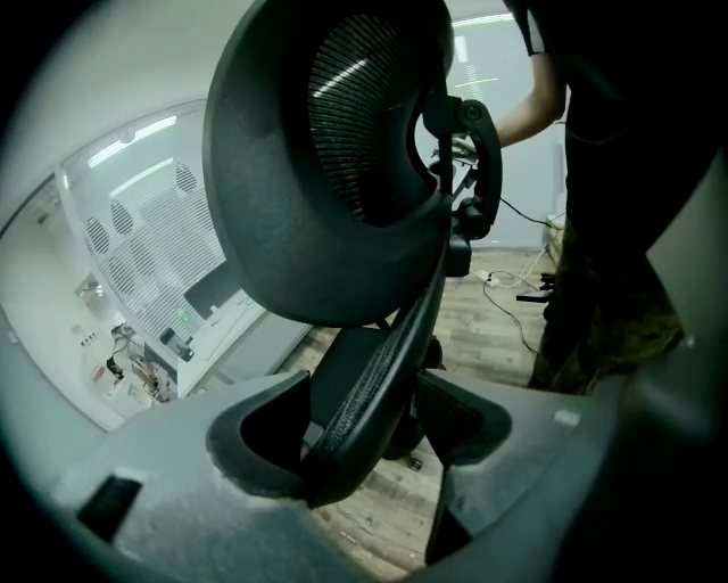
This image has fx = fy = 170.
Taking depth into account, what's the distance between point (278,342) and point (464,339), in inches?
61.3 in.

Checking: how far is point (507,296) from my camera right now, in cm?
113.8 cm.

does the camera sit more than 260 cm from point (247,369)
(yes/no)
No.

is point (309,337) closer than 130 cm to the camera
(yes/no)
No.

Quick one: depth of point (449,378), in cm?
8.9 cm.

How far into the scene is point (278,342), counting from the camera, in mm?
1473 mm.

